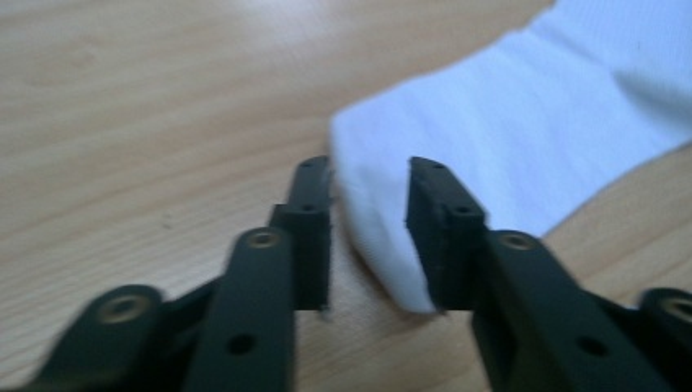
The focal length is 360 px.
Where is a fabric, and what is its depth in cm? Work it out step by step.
Pixel: (560, 108)
Endpoints: (477, 54), (577, 206)
Span in the image = √((577 − 477)² + (206 − 54)²) = 182 px
True span ≈ 8.2 cm
Distance from the camera = focal length × true span / span in the image = 360 × 8.2 / 182 = 16.2 cm
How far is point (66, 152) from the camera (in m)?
0.14
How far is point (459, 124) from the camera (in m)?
0.15
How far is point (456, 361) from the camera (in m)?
0.12
